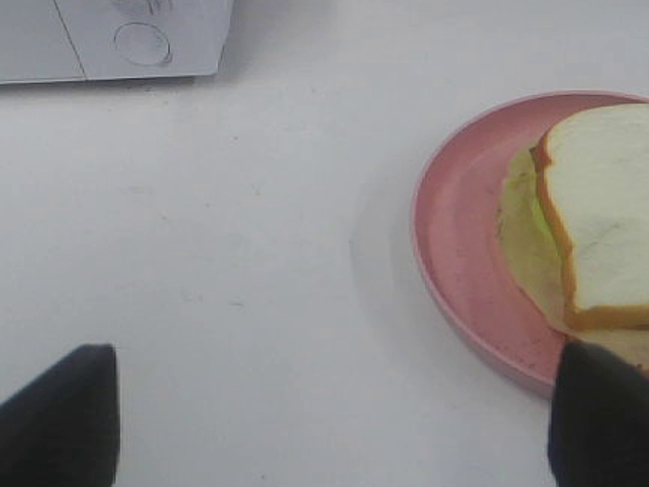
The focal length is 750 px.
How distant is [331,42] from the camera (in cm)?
55.7

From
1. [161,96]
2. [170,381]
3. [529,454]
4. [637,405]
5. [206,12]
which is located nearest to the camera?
[637,405]

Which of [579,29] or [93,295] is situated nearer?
[93,295]

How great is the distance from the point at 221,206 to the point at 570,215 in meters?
0.208

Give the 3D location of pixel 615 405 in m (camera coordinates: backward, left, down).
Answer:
(-0.099, -0.038, 0.021)

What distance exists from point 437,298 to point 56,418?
12.08 inches

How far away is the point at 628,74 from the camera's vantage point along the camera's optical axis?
51.8 cm

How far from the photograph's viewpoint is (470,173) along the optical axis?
1.491ft

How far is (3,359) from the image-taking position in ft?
1.356

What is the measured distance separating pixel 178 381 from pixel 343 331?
9.0 centimetres

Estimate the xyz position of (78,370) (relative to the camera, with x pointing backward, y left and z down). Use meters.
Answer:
(-0.105, 0.034, 0.017)

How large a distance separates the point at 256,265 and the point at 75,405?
33.8 centimetres

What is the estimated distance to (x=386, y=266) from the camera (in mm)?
432

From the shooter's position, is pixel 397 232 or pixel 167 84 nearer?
pixel 397 232

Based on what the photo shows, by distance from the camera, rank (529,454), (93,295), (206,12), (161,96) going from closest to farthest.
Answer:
(529,454) → (93,295) → (206,12) → (161,96)

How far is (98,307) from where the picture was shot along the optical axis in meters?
0.429

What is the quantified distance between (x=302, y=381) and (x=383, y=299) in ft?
0.213

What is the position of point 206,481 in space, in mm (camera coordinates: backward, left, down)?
(-365, 56, 113)

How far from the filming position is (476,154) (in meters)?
0.458

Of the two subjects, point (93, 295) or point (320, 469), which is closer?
point (320, 469)

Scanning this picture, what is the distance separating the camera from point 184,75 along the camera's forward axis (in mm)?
542

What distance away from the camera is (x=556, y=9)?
56.5 cm

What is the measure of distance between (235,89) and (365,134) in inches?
4.11
